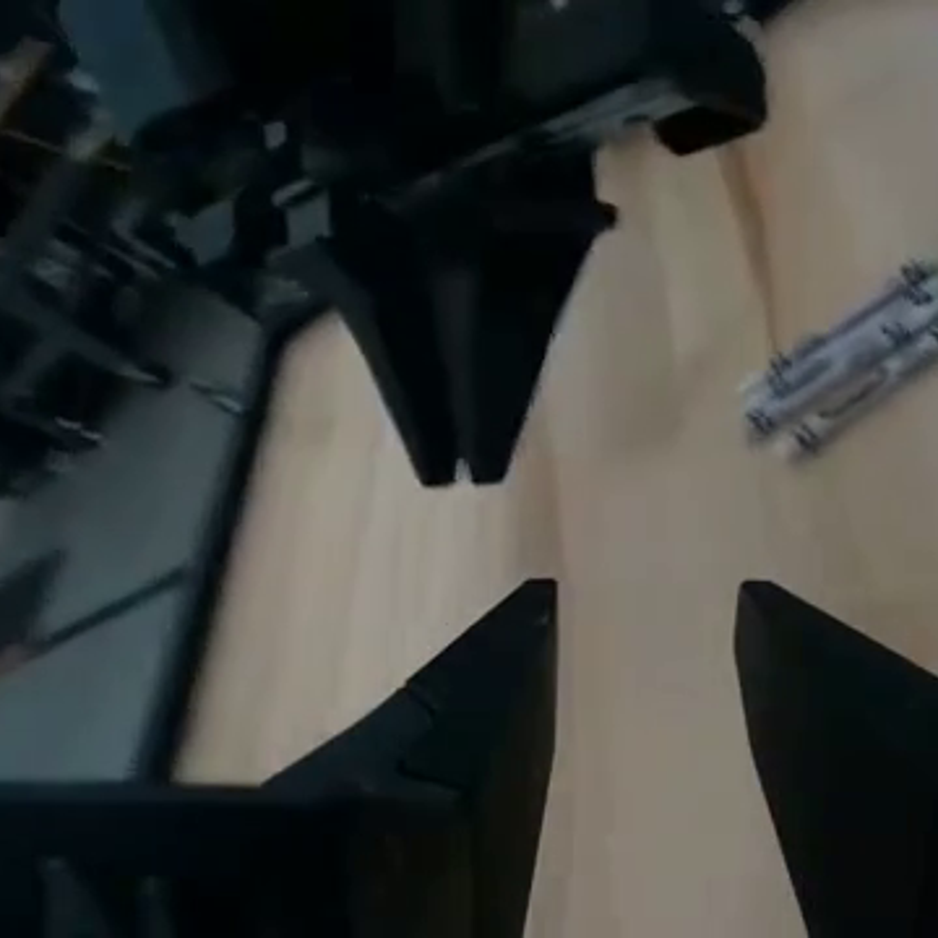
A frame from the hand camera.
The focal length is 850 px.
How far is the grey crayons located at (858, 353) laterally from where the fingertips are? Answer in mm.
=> 96 right
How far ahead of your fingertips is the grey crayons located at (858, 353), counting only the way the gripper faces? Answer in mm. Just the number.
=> 222
